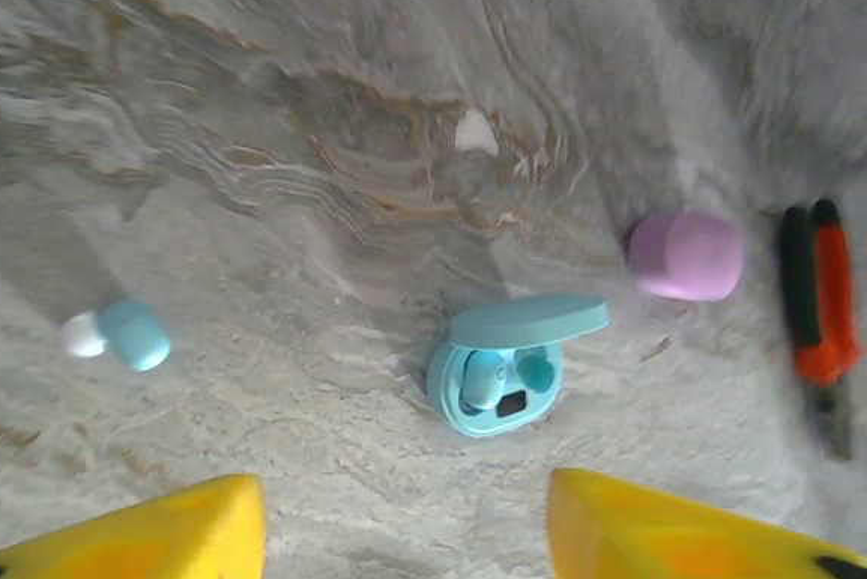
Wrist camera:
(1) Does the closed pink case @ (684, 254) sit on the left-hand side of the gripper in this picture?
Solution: no
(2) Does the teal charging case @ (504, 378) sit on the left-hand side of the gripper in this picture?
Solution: no
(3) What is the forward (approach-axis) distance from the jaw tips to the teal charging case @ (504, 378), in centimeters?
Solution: Roughly 11.0 cm.
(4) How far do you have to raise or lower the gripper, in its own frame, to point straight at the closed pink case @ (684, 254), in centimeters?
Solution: The up/down offset of the closed pink case @ (684, 254) from the tool axis, in the gripper's frame, is 3.1 cm down.
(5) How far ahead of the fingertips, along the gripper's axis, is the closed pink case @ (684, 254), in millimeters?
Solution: The closed pink case @ (684, 254): 175 mm.
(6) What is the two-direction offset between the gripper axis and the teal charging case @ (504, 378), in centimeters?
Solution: Go 3.8 cm to the right and 5.3 cm down.
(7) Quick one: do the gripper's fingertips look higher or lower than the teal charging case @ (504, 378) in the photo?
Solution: In the photo, the gripper's fingertips appear lower than the teal charging case @ (504, 378).
